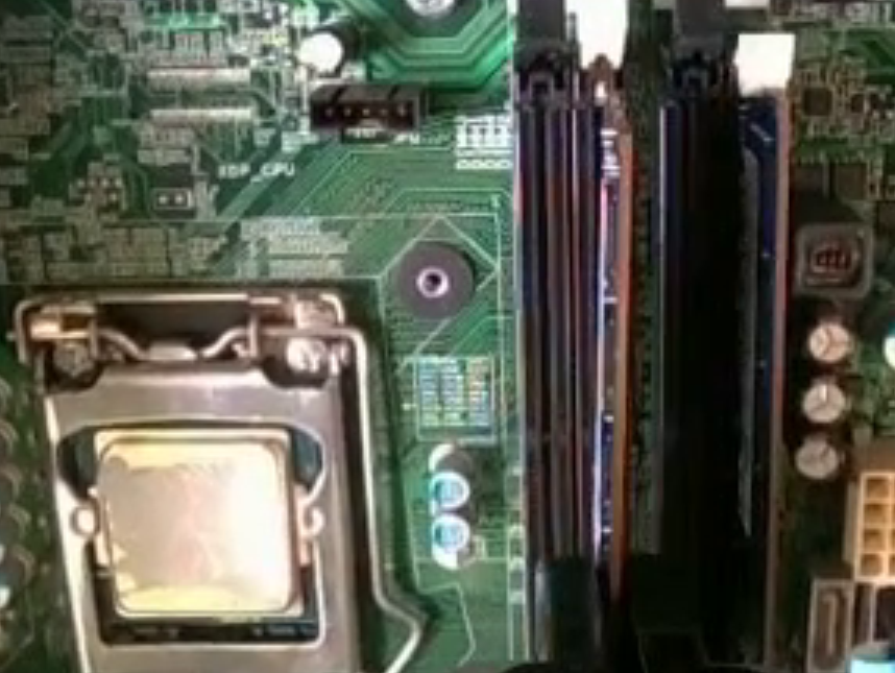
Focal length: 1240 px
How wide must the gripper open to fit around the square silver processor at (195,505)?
0.030 metres wide.
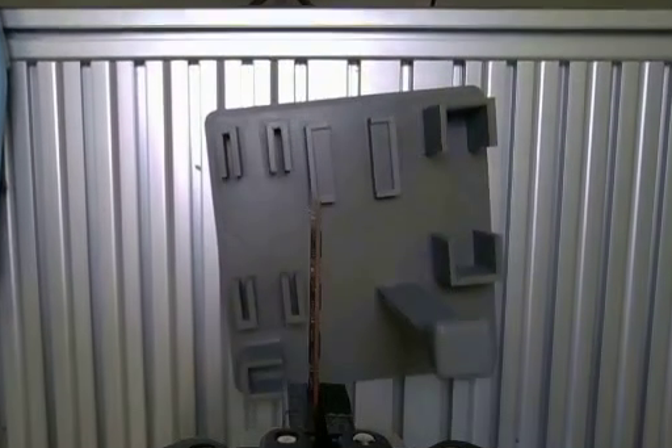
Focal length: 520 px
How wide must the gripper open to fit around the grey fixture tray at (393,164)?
0.205 metres wide.
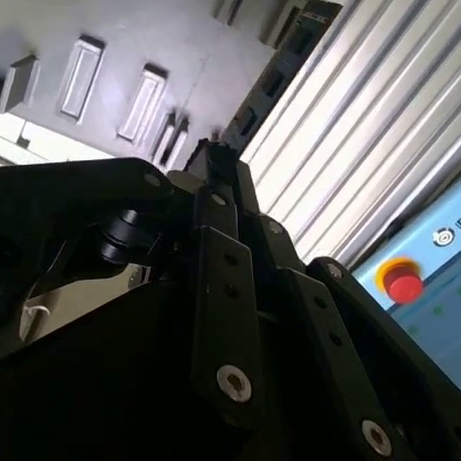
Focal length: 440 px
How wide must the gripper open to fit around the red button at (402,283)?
0.027 metres wide.
